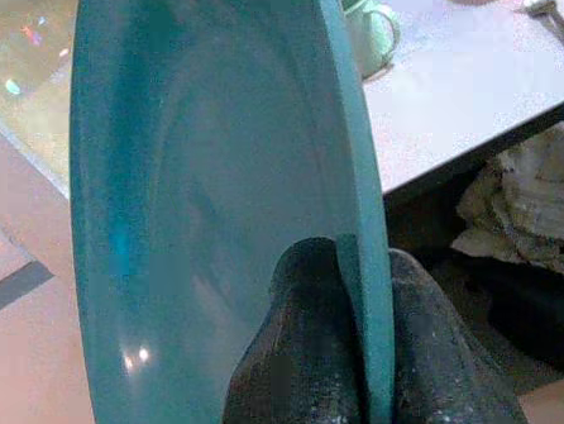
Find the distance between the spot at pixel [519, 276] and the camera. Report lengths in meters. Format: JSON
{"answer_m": 0.831}
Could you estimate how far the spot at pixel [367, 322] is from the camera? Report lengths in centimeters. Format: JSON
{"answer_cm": 6.1}
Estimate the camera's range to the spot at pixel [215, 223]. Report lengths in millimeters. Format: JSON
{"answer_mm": 161}
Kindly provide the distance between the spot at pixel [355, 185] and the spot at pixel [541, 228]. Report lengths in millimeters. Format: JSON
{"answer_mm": 831}
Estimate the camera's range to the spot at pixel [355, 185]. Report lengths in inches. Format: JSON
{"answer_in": 2.5}
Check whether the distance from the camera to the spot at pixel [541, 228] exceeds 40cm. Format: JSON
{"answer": true}
